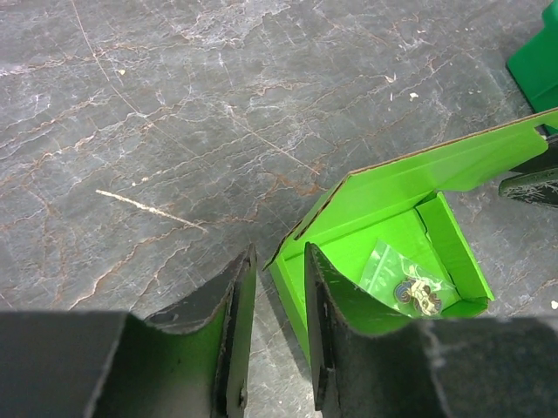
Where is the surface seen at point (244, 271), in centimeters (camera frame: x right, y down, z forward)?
(-1.3, 2.0, 11.4)

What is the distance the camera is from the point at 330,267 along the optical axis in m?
0.12

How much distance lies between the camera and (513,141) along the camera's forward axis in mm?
155

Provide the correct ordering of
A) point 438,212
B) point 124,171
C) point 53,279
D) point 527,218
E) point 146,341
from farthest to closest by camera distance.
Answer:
point 527,218
point 438,212
point 124,171
point 53,279
point 146,341

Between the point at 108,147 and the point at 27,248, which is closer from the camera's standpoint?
the point at 27,248

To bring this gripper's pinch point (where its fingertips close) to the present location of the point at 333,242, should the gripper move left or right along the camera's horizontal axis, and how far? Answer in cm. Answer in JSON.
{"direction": "right", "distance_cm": 3.5}

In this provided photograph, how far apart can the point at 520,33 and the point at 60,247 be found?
0.46 metres

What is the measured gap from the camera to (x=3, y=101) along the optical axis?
0.20 meters

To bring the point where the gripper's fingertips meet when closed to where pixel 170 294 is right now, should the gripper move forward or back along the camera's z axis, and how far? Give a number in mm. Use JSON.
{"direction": "forward", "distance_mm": 48}

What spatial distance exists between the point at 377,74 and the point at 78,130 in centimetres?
22.9

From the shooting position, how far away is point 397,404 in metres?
0.04

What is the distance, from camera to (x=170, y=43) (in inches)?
9.63

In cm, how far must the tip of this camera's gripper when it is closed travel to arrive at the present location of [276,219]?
7.9

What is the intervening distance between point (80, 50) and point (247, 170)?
0.14 metres

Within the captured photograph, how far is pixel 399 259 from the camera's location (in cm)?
24.0

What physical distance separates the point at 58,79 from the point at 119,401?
0.24m

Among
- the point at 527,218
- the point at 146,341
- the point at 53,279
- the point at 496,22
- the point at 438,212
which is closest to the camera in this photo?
the point at 146,341

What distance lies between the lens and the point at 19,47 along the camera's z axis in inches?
8.46

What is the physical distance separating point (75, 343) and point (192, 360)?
20 mm

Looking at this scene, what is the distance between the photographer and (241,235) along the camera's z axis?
0.714ft

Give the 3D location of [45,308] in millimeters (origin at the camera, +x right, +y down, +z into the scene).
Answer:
(-126, 52, 179)

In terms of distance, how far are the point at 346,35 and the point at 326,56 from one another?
0.03m

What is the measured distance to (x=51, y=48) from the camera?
22.0cm

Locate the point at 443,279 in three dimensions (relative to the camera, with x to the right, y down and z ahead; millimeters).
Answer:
(114, 50, 244)

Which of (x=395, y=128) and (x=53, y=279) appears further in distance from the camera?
(x=395, y=128)

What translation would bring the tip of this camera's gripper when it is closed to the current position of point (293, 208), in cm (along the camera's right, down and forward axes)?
(0.8, -2.0, 8.3)

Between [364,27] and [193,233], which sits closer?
[193,233]
